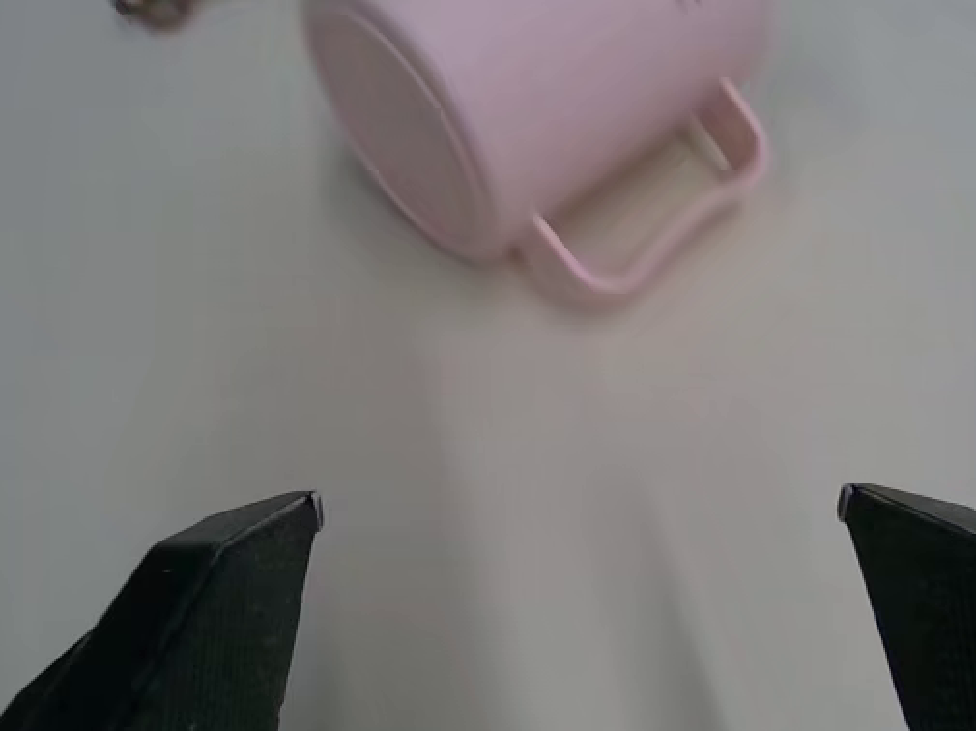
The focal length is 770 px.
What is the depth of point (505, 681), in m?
0.17
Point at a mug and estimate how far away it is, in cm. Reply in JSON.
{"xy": [489, 101], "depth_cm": 17.1}
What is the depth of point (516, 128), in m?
0.17
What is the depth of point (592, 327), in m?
0.21
